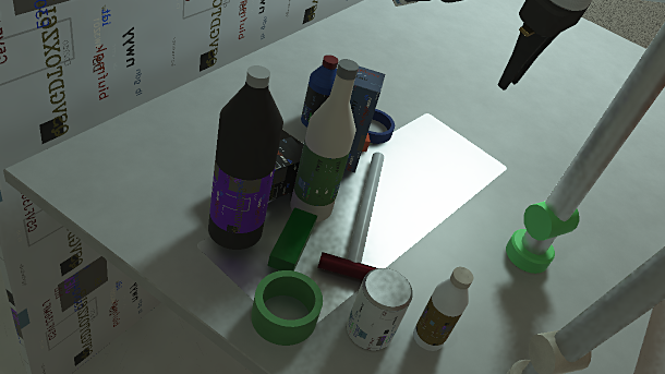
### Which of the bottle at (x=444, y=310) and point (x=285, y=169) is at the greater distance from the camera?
point (x=285, y=169)

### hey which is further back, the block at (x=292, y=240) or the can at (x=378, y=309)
the block

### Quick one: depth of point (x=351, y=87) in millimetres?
889 mm

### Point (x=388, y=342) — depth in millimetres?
883 mm

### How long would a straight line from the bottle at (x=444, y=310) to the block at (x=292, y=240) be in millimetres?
275 mm

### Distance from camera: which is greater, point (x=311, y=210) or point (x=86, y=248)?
point (x=86, y=248)

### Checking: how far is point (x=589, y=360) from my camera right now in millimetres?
788 mm

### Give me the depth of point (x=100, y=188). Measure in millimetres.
1008 mm

